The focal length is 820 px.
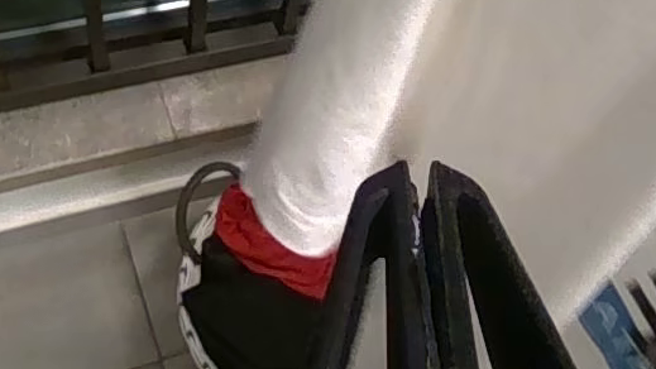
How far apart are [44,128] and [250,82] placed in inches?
11.35

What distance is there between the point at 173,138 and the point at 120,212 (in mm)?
252

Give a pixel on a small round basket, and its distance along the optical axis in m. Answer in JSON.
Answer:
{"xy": [224, 353], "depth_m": 0.980}

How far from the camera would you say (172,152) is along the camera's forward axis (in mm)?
1187

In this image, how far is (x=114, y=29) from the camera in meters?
1.090

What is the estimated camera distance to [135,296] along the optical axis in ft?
4.372

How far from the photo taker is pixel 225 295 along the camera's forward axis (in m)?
1.019

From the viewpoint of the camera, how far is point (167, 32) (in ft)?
3.706

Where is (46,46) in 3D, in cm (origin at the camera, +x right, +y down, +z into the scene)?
(-36.2, -17.7, 107.5)

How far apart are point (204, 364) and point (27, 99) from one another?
423 mm

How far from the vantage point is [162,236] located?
137.3cm

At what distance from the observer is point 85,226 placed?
1346mm

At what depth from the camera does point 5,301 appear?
4.251 ft

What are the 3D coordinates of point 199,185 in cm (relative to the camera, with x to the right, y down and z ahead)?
(-16.7, 0.2, 108.0)
